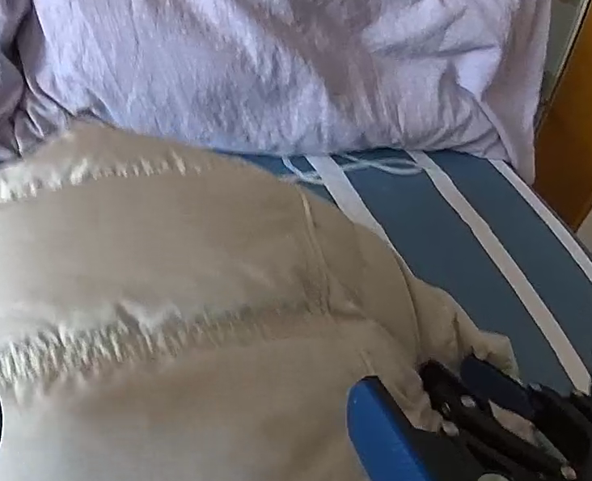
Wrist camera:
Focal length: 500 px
(1) Need depth of the point at [285, 465] from the camera. Roughly is fine. Tell me briefly.
Solution: Estimated at 13 centimetres.
(2) For my depth test, please say which of the point at [551, 139] and the point at [501, 301] is the farther object. Tell me briefly.
Solution: Farther: the point at [551, 139]
(3) Camera distance of the point at [334, 249]? Roughly is fine. Tell me briefly.
Solution: Roughly 21 centimetres.
(4) For the log: distance between the point at [314, 432] and the point at [501, 301]? Roughly is fine. Tell me briefly.
Solution: Straight line: 32 centimetres.
(5) What's the range from the camera to the point at [160, 312]? Roughly is fine. Tell me briefly.
Solution: Maybe 14 centimetres.
(6) Estimate the true distance between the point at [160, 312] and the point at [551, 139]. Roughly is fine. Tell me briefly.
Solution: 169 centimetres or so.
